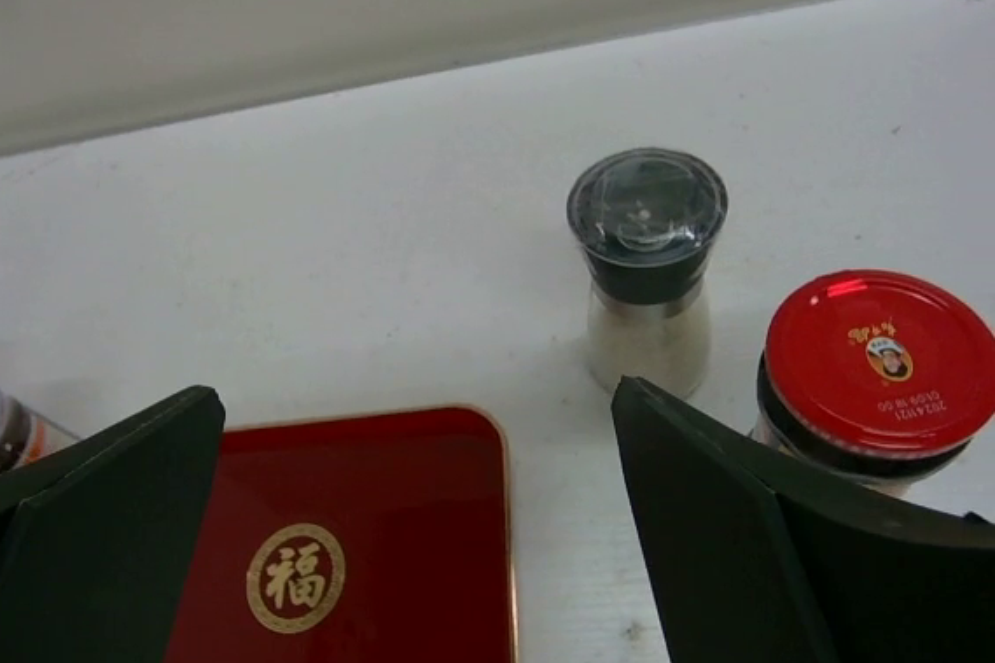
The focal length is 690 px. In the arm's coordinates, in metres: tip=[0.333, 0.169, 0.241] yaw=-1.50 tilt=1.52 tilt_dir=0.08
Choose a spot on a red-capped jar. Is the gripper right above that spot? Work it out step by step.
Red-capped jar: at (876, 371)
Spot straight below the gripper: (559, 625)
Gap right in the image: about 0.122 m
Gap up in the image: about 0.035 m
Image right, in the arm's axes = (cos(yaw), sin(yaw)) = (cos(-1.50), sin(-1.50)) = (0.071, -0.997)
Image up, in the arm's axes = (-sin(yaw), cos(yaw)) = (0.997, 0.071)
Move = gap right * image right + gap up * image up = 0.122 * (0.071, -0.997) + 0.035 * (0.997, 0.071) = (0.044, -0.119) m
New position = tip + move = (0.333, 0.169) + (0.044, -0.119) = (0.377, 0.050) m
Distance to move = sqrt(0.044^2 + (-0.119)^2) = 0.127 m
Lined up (within 0.02 m)? 0.127 >= 0.02, so no
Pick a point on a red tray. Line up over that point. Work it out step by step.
Red tray: at (348, 595)
Spot straight below the gripper: (559, 625)
Gap right in the image: about -0.104 m
Gap up in the image: about 0.020 m
Image right, in the arm's axes = (cos(yaw), sin(yaw)) = (cos(-1.50), sin(-1.50)) = (0.071, -0.997)
Image up, in the arm's axes = (-sin(yaw), cos(yaw)) = (0.997, 0.071)
Move = gap right * image right + gap up * image up = -0.104 * (0.071, -0.997) + 0.020 * (0.997, 0.071) = (0.013, 0.105) m
New position = tip + move = (0.333, 0.169) + (0.013, 0.105) = (0.346, 0.274) m
Distance to move = sqrt(0.013^2 + 0.105^2) = 0.106 m
Already lined up (within 0.02 m)? 0.106 >= 0.02, so no
